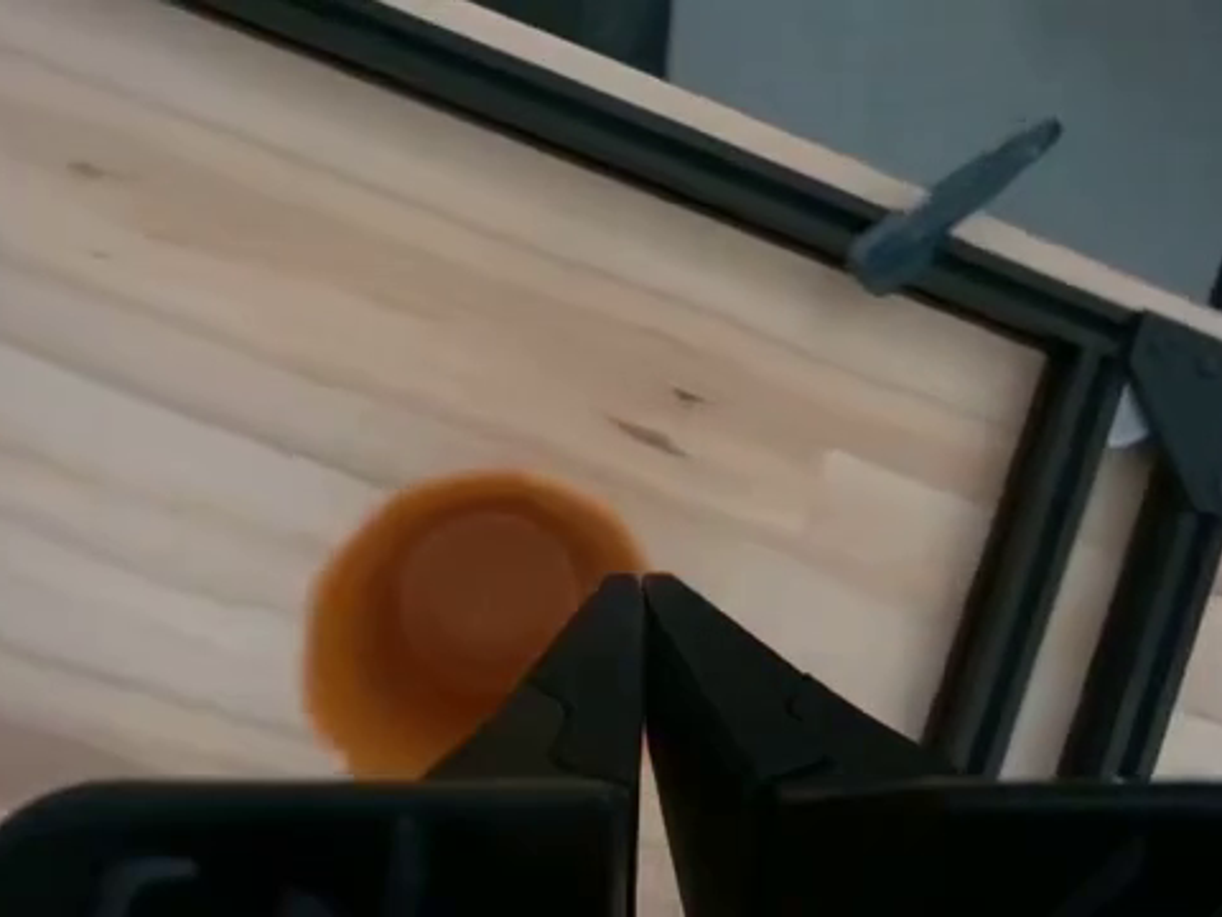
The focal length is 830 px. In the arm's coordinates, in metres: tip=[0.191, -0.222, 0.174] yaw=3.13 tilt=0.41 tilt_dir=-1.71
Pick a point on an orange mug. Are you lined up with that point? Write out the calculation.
Orange mug: at (456, 584)
Going straight down, the gripper lands at: (573, 542)
Error right in the picture ≈ -0.041 m
Error up in the picture ≈ -0.014 m
Picture right, in the arm's axes = (cos(yaw), sin(yaw)) = (cos(3.13), sin(3.13)) = (-1.000, 0.012)
Picture up, in the arm's axes = (-sin(yaw), cos(yaw)) = (-0.012, -1.000)
Move = error right · picture right + error up · picture up = -0.041 · (-1.000, 0.012) + (-0.014) · (-0.012, -1.000) = (0.041, 0.014) m
New position = tip + move = (0.191, -0.222) + (0.041, 0.014) = (0.232, -0.208) m
Distance to move = √(0.041² + 0.014²) = 0.043 m
Lined up (within 0.02 m)? 0.043 ≥ 0.02, so no
